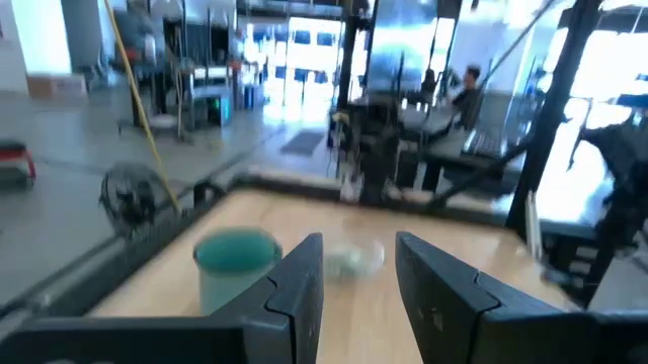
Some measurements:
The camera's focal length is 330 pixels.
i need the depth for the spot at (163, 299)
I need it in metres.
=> about 0.47 meters
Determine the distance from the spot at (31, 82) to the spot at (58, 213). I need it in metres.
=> about 3.81 meters
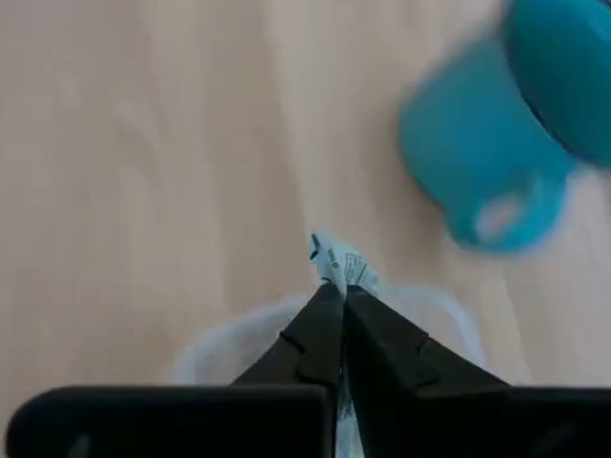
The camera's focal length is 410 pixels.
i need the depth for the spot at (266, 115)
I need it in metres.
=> about 0.23 meters
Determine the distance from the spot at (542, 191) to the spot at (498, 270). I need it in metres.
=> about 0.10 meters
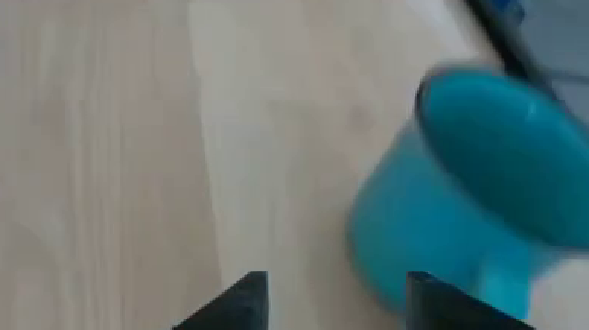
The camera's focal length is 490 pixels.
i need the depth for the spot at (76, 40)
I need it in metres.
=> about 0.31 meters
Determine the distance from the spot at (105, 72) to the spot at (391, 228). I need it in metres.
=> about 0.19 meters
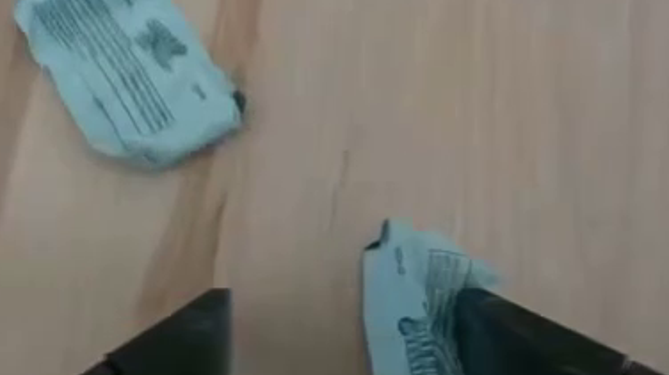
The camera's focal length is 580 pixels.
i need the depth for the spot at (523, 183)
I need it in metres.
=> about 0.12 meters
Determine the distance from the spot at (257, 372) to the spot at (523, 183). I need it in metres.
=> about 0.07 meters
